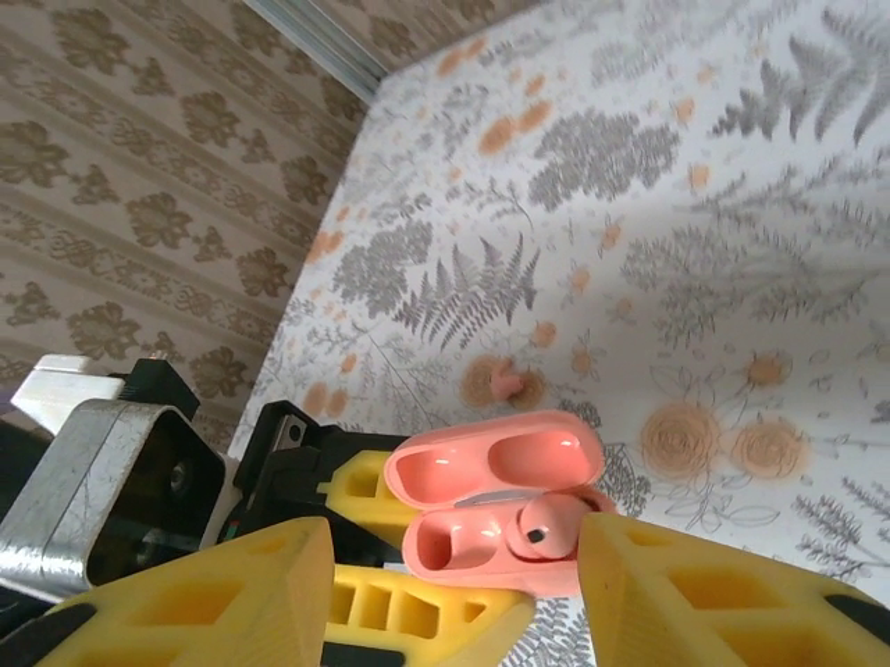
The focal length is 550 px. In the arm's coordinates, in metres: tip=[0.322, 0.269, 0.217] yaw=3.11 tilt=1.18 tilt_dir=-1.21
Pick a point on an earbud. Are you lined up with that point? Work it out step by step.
Earbud: at (545, 531)
Where the gripper would land if lowered straight down: (797, 619)
Gap right in the image ≈ -0.009 m
Gap up in the image ≈ 0.010 m
Image right, in the arm's axes = (cos(yaw), sin(yaw)) = (cos(3.11), sin(3.11)) = (-1.000, 0.032)
Image up, in the arm's axes = (-sin(yaw), cos(yaw)) = (-0.032, -1.000)
Move = gap right × image right + gap up × image up = -0.009 × (-1.000, 0.032) + 0.010 × (-0.032, -1.000) = (0.009, -0.010) m
New position = tip + move = (0.322, 0.269) + (0.009, -0.010) = (0.331, 0.259) m
Distance to move = √(0.009² + (-0.010)²) = 0.013 m
Lined up (within 0.02 m)? 0.013 < 0.02, so yes
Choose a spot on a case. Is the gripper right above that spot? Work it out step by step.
Case: at (470, 475)
Where the gripper would land if lowered straight down: (797, 619)
Gap right in the image ≈ -0.028 m
Gap up in the image ≈ 0.027 m
Image right, in the arm's axes = (cos(yaw), sin(yaw)) = (cos(3.11), sin(3.11)) = (-1.000, 0.032)
Image up, in the arm's axes = (-sin(yaw), cos(yaw)) = (-0.032, -1.000)
Move = gap right × image right + gap up × image up = -0.028 × (-1.000, 0.032) + 0.027 × (-0.032, -1.000) = (0.027, -0.028) m
New position = tip + move = (0.322, 0.269) + (0.027, -0.028) = (0.349, 0.241) m
Distance to move = √(0.027² + (-0.028)²) = 0.039 m
Lined up (within 0.02 m)? 0.039 ≥ 0.02, so no
